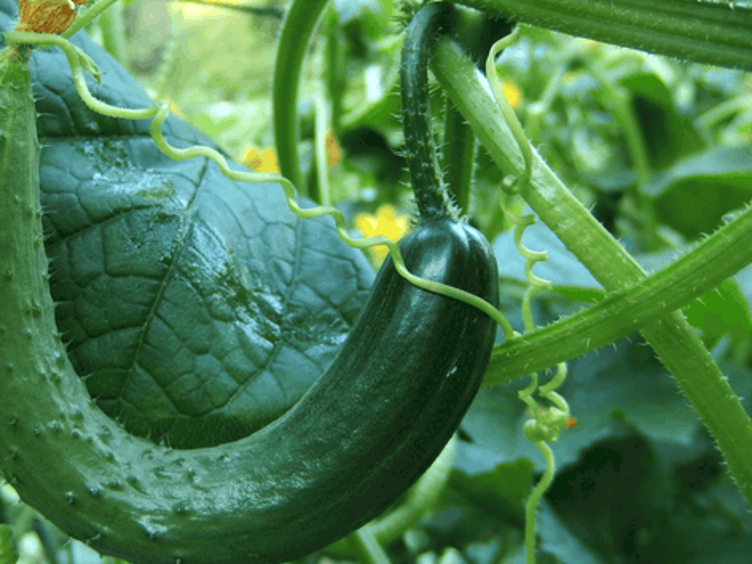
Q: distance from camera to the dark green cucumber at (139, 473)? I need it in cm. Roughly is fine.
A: around 34 centimetres
